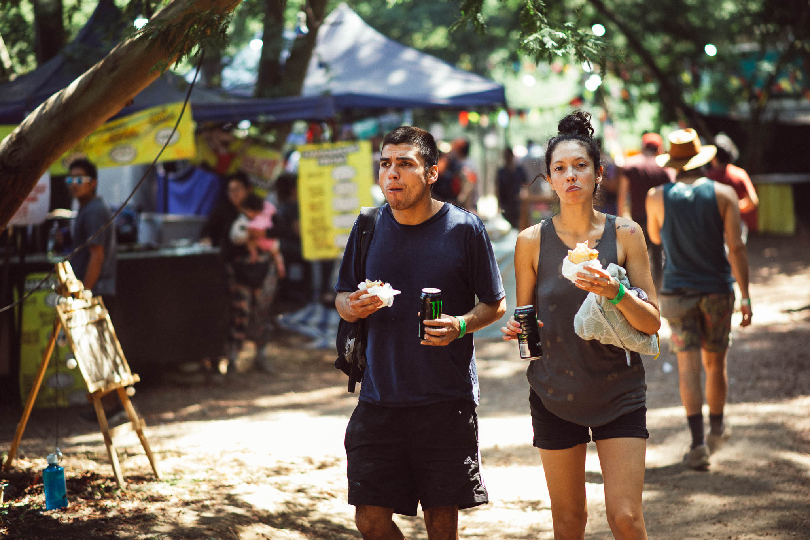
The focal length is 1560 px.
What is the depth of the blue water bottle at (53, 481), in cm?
868.0
